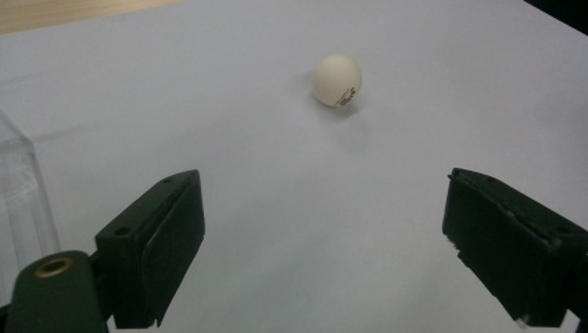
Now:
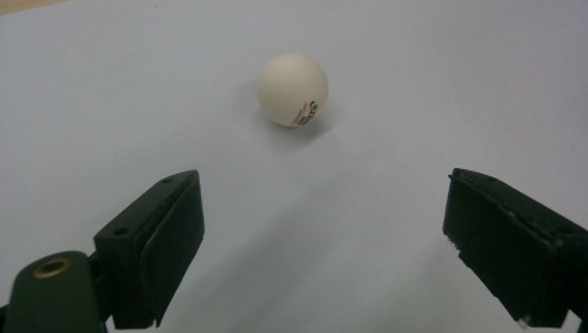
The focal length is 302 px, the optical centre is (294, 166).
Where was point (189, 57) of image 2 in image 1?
[253, 54]
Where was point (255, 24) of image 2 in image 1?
[300, 32]
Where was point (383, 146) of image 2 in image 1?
[397, 125]
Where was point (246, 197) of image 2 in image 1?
[303, 151]
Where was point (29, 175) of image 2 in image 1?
[153, 126]
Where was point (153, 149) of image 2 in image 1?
[236, 115]
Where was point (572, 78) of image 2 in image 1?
[535, 89]
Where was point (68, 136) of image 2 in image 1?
[175, 103]
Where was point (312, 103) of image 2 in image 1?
[352, 89]
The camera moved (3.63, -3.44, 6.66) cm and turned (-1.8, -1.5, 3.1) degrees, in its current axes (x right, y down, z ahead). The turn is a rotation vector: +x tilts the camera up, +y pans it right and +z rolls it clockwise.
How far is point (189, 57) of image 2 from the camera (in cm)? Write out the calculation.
In image 1: (253, 54)
Lens distortion: small
With the camera's turn undone = (253, 54) rotated by (1.8, 1.5, -3.1) degrees = (254, 46)
Shift in x = 254 - 189 = 65 px
Pixels from centre = 254 - 294 = -40 px
Depth = (focal length * move right - pixels from centre * move ahead) / shift = (302 * 3.63 - (-40) * 6.66) / 65 = (1096.26 - (-266.4)) / 65 = 1362.66 / 65 = 21.0 cm
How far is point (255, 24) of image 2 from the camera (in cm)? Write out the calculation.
In image 1: (300, 32)
Lens distortion: small
With the camera's turn undone = (300, 32) rotated by (1.8, 1.5, -3.1) degrees = (300, 20)
Shift in x = 300 - 255 = 45 px
Pixels from centre = 300 - 294 = 6 px
Depth = (focal length * move right - pixels from centre * move ahead) / shift = (302 * 3.63 - 6 * 6.66) / 45 = (1096.26 - 39.96) / 45 = 1056.3 / 45 = 23.5 cm
